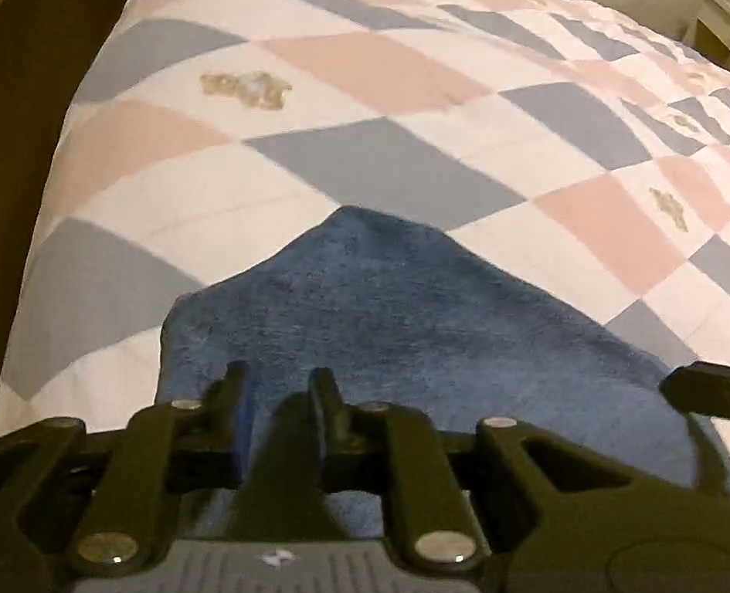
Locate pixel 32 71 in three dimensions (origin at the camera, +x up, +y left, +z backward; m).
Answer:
(0.569, 0.839, -1.203)

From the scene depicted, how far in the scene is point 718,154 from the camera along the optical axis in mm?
823

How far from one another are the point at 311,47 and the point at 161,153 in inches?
8.20

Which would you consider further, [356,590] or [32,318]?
[32,318]

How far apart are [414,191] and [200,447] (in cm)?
37.0

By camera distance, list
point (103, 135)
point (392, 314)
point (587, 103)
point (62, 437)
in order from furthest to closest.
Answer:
point (587, 103) → point (103, 135) → point (392, 314) → point (62, 437)

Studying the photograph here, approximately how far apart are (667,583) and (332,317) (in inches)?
4.46

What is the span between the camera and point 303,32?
521mm

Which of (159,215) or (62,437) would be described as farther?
(159,215)

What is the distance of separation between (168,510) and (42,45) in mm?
1626

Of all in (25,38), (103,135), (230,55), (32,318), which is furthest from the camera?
(25,38)

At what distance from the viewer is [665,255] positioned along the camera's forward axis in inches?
21.27

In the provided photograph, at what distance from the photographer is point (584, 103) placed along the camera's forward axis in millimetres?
604

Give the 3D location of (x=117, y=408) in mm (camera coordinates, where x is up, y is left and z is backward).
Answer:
(-60, 126, -273)

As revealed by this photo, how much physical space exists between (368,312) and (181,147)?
0.951ft

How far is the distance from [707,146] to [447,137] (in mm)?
612

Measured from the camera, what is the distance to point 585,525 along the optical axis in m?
0.064

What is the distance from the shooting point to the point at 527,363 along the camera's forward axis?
15.6 cm

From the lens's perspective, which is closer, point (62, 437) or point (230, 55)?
point (62, 437)

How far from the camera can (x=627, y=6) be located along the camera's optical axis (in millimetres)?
1973

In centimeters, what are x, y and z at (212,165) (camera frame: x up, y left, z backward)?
(9.2, 10.7, -38.7)

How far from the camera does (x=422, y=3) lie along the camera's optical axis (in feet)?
2.348

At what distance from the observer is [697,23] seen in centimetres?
190.6
